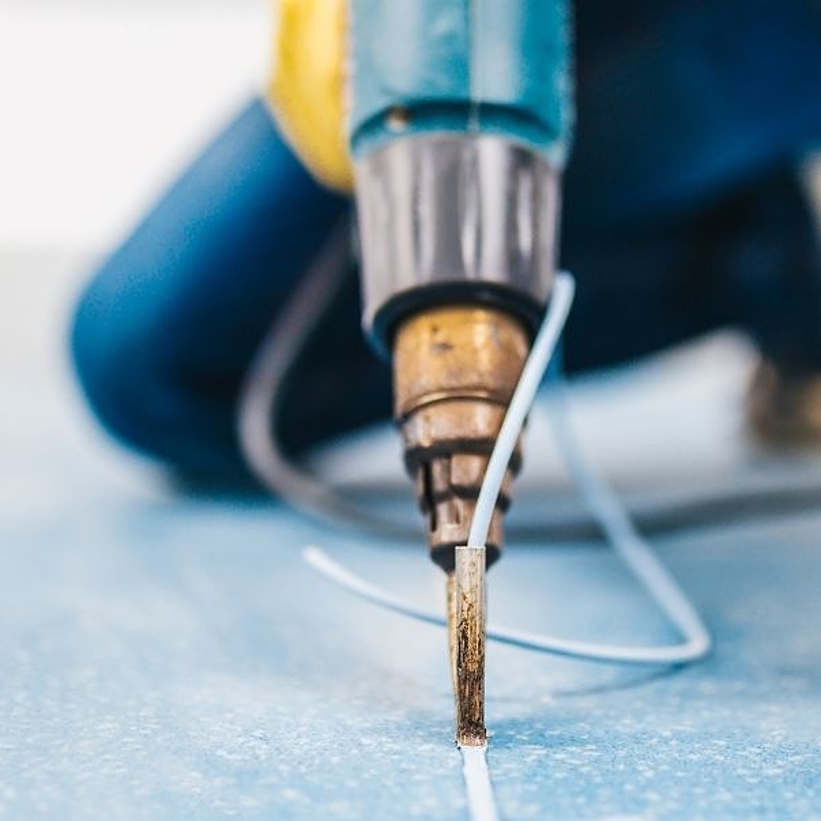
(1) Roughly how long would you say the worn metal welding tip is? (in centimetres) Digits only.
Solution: 4.3
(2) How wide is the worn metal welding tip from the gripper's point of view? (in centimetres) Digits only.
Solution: 0.7
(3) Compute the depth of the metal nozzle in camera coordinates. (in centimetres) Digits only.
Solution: 37.5
